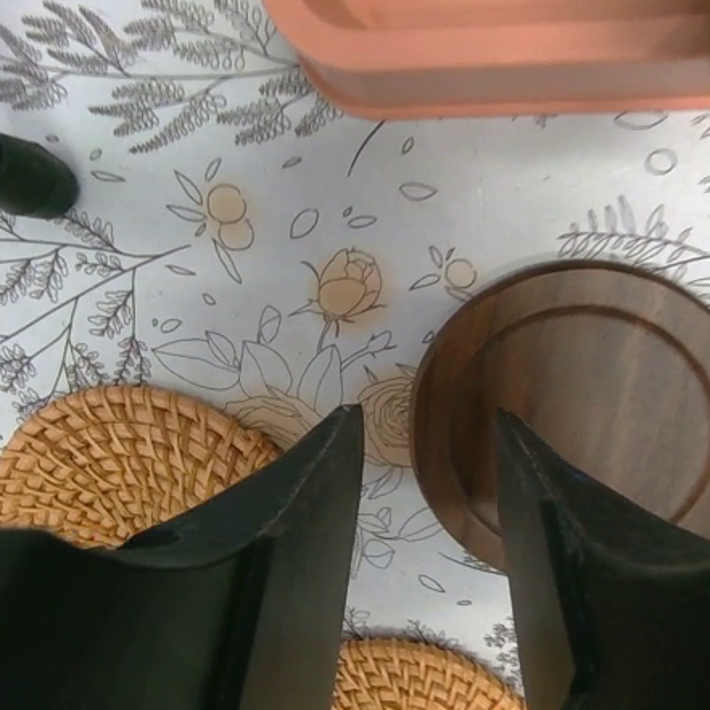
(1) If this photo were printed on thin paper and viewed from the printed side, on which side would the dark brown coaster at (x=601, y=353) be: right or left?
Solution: right
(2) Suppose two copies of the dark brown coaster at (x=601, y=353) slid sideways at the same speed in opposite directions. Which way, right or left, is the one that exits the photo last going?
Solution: left
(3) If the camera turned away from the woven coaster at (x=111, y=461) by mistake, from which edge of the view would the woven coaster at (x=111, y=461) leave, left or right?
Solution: left
